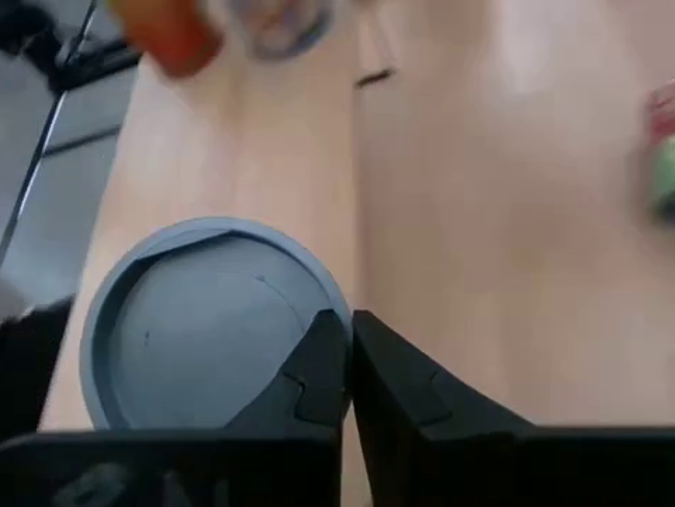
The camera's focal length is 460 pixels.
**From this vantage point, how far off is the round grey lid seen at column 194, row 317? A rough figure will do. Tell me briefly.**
Approximately 11 cm.

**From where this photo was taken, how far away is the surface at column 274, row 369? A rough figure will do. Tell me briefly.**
Somewhere near 11 cm.

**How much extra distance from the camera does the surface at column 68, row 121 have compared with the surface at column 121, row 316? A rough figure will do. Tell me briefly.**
The gap is 206 cm.

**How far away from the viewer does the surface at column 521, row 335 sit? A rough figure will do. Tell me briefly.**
Around 33 cm.

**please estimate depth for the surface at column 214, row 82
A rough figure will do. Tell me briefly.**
Estimated at 34 cm.

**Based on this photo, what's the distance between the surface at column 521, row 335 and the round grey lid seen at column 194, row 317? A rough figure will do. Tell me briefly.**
Around 27 cm, point to point.

